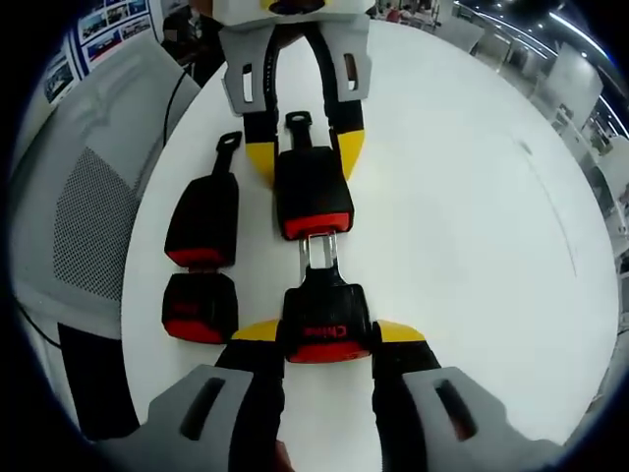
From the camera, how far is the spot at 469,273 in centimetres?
14.5 cm.
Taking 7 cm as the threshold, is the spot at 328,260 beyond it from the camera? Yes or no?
Yes.
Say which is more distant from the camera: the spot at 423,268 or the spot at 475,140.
The spot at 475,140.
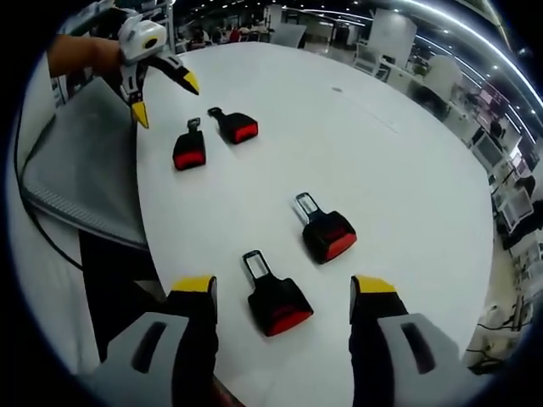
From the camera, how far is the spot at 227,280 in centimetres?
17.5 cm.
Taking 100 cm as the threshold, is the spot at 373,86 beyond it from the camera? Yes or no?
No.
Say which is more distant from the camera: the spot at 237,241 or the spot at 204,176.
The spot at 204,176.
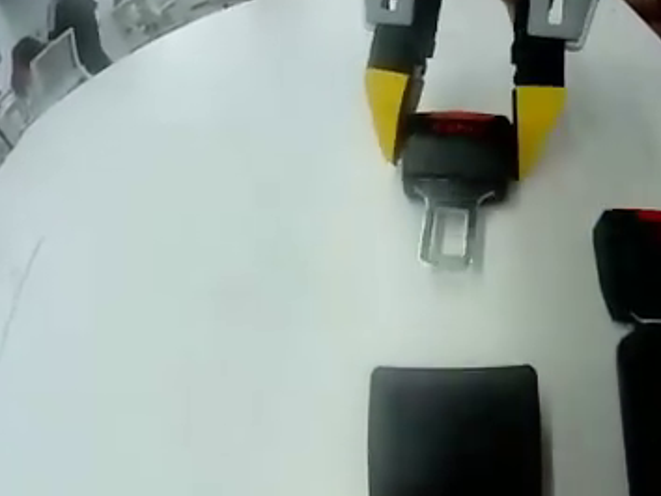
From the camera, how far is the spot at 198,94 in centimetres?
31.0 cm.
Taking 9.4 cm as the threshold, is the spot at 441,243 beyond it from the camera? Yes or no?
Yes.
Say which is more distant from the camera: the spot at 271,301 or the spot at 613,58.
The spot at 613,58.
